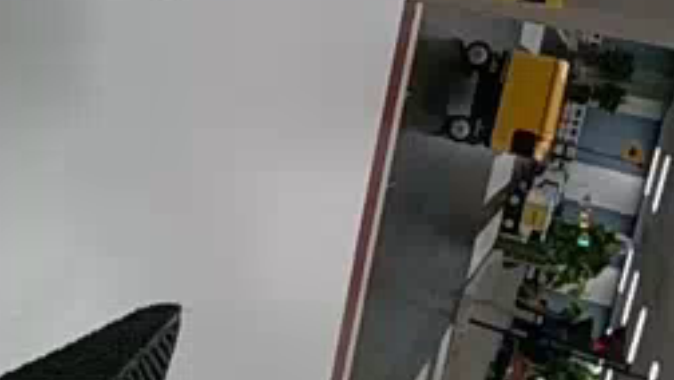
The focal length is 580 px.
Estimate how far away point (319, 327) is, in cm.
53.7
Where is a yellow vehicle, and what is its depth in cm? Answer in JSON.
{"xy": [509, 121], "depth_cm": 407.5}
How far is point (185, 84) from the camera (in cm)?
29.3
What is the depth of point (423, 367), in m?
5.480
